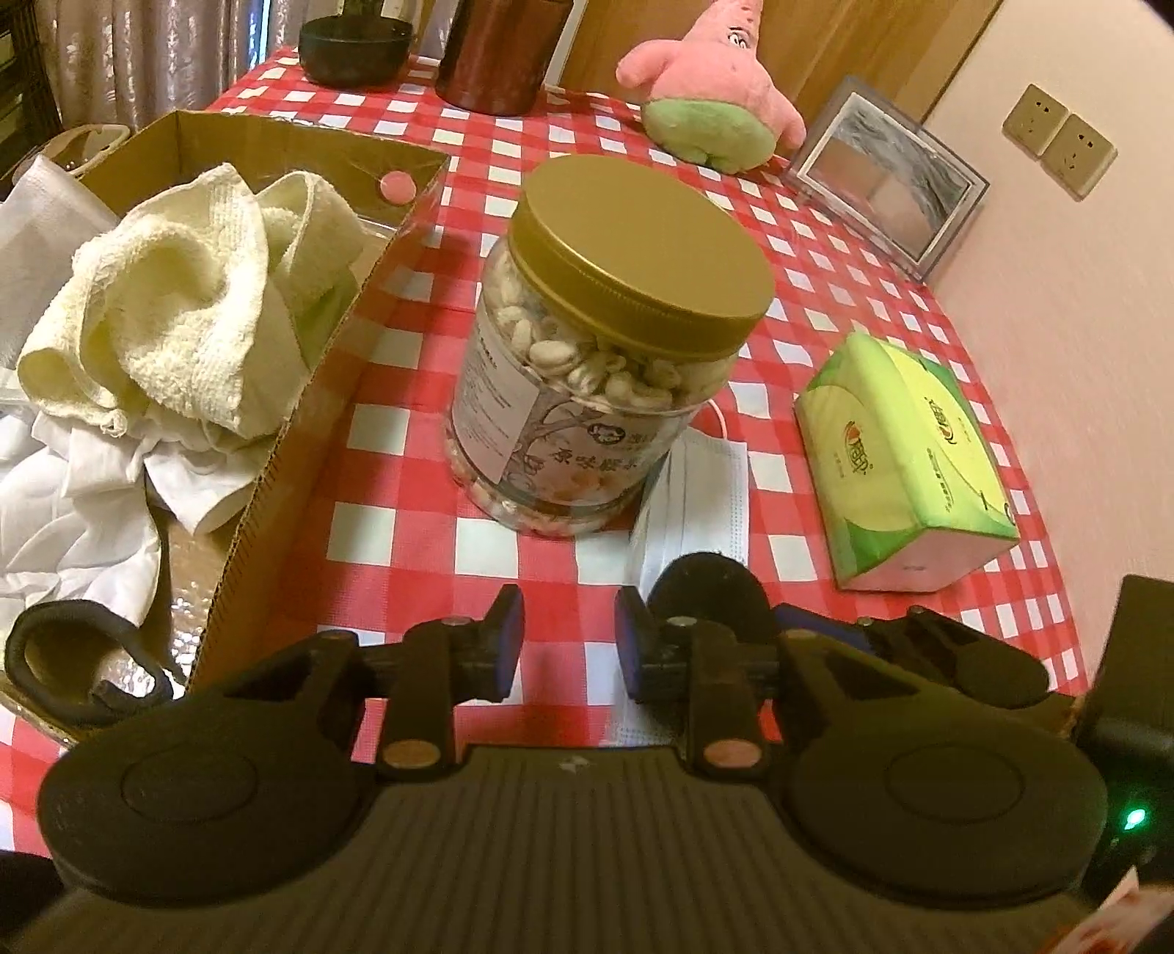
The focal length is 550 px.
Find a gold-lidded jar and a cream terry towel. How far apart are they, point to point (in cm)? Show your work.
Gold-lidded jar: at (621, 299), depth ~ 14.6 cm
Cream terry towel: at (181, 310), depth ~ 14.0 cm
Gap in the image plane ~ 14.1 cm
Depth gap = 14.6 - 14.0 = 0.6 cm
Straight-line distance = sqrt(gap in the image plane**2 + depth gap**2) = sqrt(14.1**2 + 0.6**2) = 14.1 cm
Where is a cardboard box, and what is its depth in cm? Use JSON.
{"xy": [915, 508], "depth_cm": 21.8}
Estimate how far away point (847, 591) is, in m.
0.274
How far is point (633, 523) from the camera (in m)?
0.259
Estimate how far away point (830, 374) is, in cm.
29.9
